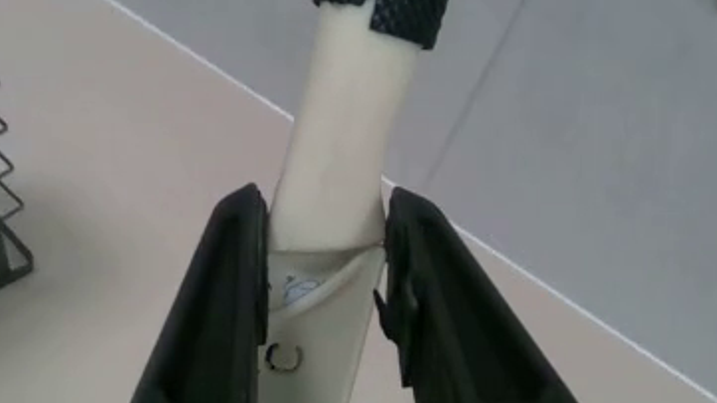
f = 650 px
For this image, determine the depth of the surface at [221, 24]. I need it in cm. Tell me briefly.
The depth is 63.6cm.
Does the surface at [515, 217] sit beyond the 90cm mark from the camera? Write 1 for yes and 0 for no.
0
How far is the surface at [290, 84] from where the picture was taken (cm)? Tell me briefly.
The depth is 62.5cm.
I'd like the distance from the camera to the surface at [497, 68]. I need it in cm. Tell me briefly.
It's about 52.9cm away.
how about the surface at [2, 328], is it farther than 82cm from the camera
Write 1 for yes and 0 for no.
0
How far away from the viewer does the surface at [76, 114] sit (cm)? Tell me briefly.
55.0cm.
Please report the distance between the lens and the surface at [459, 382]. I need it in cm. Tell me briefly.
It's roughly 8.1cm from the lens.
